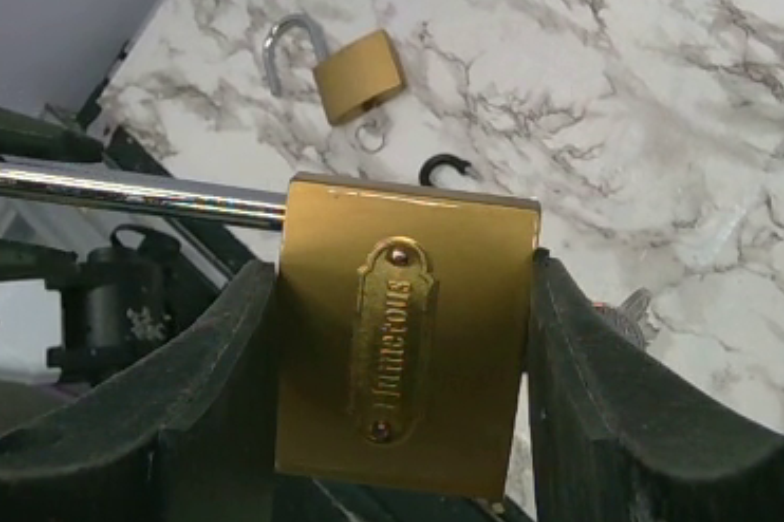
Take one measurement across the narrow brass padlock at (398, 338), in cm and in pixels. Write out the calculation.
Physical size ~ 5.5 cm
Edges: (381, 485), (416, 189)
Apparent size = sqrt((416 - 381)**2 + (485 - 189)**2) = 298 px
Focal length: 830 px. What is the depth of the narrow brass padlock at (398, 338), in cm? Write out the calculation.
Depth = focal length * physical size / apparent size = 830 * 5.5 / 298 = 15.3 cm
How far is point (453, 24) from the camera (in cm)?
61.6
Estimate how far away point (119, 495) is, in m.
0.07
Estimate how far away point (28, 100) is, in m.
0.76
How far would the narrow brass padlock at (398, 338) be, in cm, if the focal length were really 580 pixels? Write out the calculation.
Depth = focal length * physical size / apparent size = 580 * 5.5 / 298 = 10.7 cm
